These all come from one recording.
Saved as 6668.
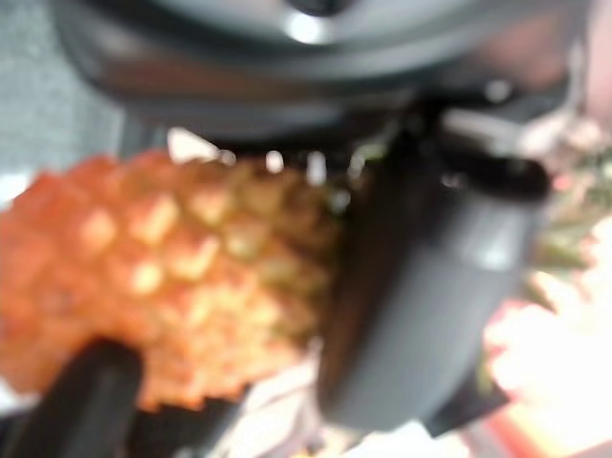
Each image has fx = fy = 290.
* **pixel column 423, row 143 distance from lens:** 51 millimetres.
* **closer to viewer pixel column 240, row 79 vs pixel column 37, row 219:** Pixel column 240, row 79.
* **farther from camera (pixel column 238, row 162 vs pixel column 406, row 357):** Pixel column 238, row 162.
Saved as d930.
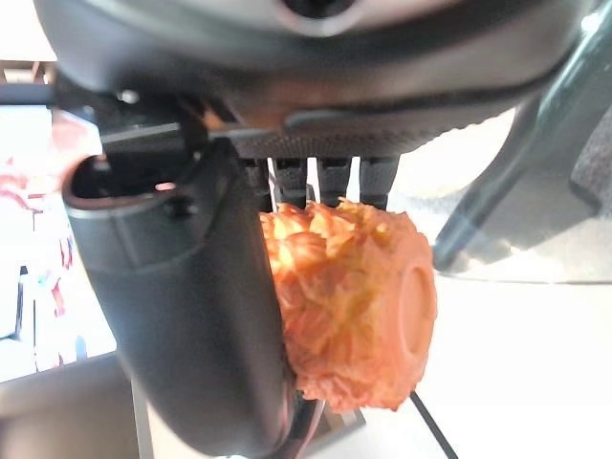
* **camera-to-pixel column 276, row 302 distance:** 76 millimetres.
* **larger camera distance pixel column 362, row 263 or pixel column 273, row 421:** Pixel column 362, row 263.
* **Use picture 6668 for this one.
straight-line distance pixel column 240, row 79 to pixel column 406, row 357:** 67 millimetres.
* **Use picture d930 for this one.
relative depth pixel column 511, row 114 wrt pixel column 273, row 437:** 154 millimetres.
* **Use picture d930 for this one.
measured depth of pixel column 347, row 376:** 92 millimetres.
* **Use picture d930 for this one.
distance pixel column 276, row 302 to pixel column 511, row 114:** 260 millimetres.
